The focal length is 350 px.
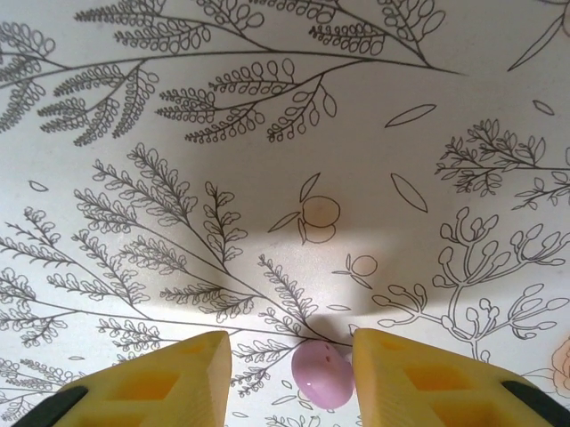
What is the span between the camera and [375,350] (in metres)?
0.077

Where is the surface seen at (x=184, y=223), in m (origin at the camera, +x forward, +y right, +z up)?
(0.088, -0.026, -0.003)

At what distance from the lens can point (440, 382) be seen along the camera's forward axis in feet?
0.236

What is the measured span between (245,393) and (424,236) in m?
0.080

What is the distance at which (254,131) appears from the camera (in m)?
0.077

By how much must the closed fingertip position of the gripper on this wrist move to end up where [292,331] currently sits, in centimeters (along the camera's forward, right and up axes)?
(1.1, 0.0, 0.0)

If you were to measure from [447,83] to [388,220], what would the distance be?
33mm

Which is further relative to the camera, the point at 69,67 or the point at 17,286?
the point at 17,286

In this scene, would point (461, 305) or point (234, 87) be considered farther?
point (461, 305)

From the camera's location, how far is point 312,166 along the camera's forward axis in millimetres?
81

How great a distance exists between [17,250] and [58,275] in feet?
0.039

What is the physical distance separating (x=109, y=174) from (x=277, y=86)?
0.045m

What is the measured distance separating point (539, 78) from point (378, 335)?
0.217 ft

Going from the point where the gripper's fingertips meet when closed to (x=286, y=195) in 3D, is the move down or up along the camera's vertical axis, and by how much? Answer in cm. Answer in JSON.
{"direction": "up", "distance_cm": 4.0}

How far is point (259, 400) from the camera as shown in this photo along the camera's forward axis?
12.0cm

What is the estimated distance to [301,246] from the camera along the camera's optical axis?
0.297ft

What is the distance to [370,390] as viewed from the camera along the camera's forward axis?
7.8 cm

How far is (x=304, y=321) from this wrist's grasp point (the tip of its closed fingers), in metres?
0.011

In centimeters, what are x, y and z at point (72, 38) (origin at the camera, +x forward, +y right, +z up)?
(6.9, -4.3, 3.5)

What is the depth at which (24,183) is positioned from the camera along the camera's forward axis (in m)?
0.083

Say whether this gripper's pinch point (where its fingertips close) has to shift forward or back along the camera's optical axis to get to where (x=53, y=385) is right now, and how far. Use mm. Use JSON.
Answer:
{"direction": "forward", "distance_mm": 24}

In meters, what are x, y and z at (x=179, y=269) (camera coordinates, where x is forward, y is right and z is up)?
(0.094, -0.029, -0.015)

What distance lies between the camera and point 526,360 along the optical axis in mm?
110

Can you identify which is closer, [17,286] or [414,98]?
[414,98]
